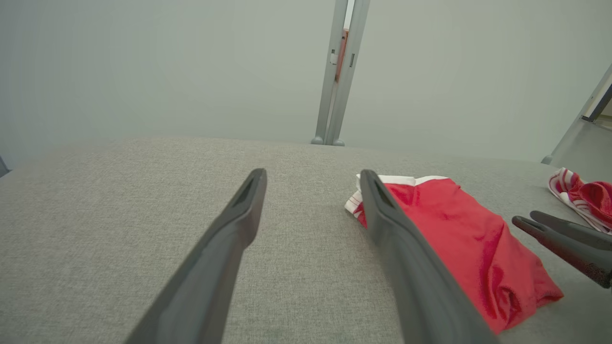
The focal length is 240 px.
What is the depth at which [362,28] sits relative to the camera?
0.605 m

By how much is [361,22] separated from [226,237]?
0.677 m

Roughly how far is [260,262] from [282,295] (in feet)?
0.114

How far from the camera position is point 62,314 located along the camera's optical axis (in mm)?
151

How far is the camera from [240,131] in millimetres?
726

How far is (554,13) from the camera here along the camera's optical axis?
2.073 ft

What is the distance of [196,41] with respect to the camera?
0.584 m

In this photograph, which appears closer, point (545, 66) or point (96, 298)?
point (96, 298)

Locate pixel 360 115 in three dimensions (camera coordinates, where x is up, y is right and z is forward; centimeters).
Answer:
(15.2, 17.2, 73.4)

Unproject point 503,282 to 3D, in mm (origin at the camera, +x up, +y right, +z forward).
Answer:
(-93, 154, 174)

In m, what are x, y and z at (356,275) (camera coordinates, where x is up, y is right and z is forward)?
(-0.100, 0.046, 0.206)

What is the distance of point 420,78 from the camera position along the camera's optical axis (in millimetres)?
693

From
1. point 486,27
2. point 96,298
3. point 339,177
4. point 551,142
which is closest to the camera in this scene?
point 96,298

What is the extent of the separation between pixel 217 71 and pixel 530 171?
0.774 m

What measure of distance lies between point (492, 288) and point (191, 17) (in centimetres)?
72.8

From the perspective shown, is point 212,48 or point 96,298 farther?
point 212,48

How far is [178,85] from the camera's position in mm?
632

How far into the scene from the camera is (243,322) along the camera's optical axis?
16.5 centimetres

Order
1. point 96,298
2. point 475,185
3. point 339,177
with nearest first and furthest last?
point 96,298
point 339,177
point 475,185

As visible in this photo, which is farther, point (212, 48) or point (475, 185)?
point (212, 48)

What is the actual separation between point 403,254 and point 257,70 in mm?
658

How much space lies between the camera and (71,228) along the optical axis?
21.0cm

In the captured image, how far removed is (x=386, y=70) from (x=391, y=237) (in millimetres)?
694
